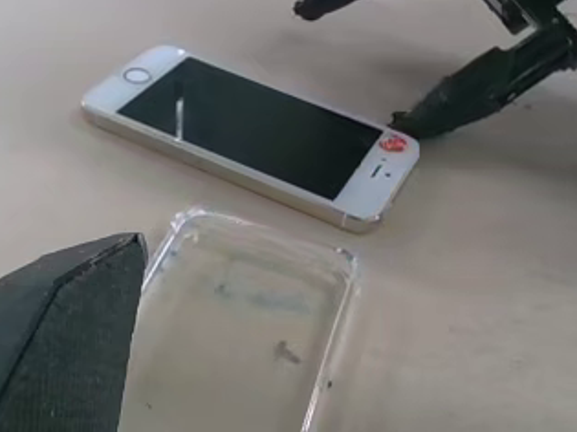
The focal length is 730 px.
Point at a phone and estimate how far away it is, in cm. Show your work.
Location: (250, 132)
Edges: (105, 79), (398, 190)
Size in the image = √((398 − 105)² + (190 − 79)²) = 313 px
Actual size ≈ 11.7 cm
Depth = focal length × actual size ÷ size in the image = 730 × 11.7 ÷ 313 = 27.3 cm
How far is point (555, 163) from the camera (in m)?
0.288
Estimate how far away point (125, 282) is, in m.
0.094
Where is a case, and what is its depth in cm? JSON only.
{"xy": [211, 429], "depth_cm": 17.9}
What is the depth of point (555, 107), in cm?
32.0
